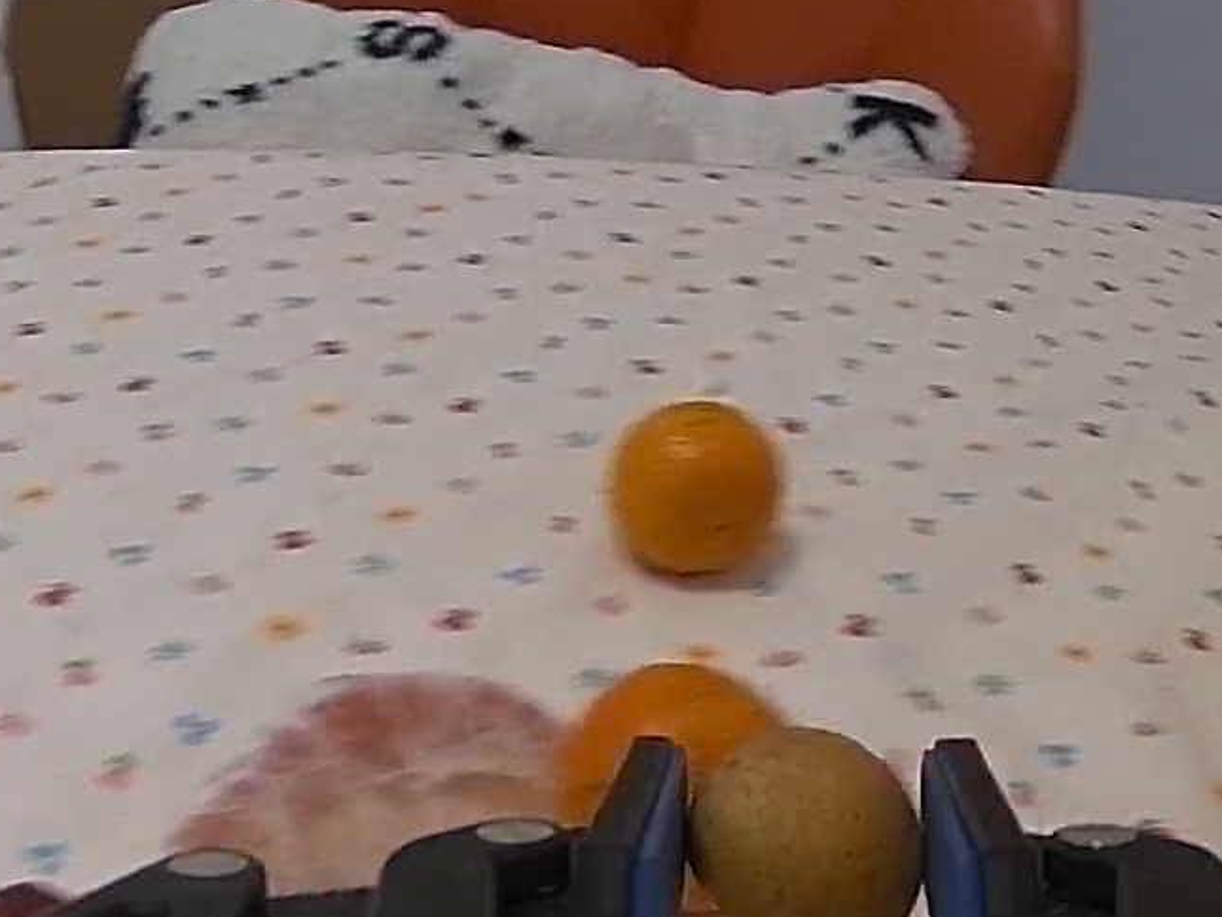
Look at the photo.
**With a gradient filter shading the upper part of the frame, which of the small brown-yellow round fruit at pixel (800, 827) or the small orange at pixel (694, 484) receives heavier shading?**
the small orange

**Assuming they are the same real size, which would fill less of this camera's frame, the small brown-yellow round fruit at pixel (800, 827) or the small orange at pixel (694, 484)?**
the small orange

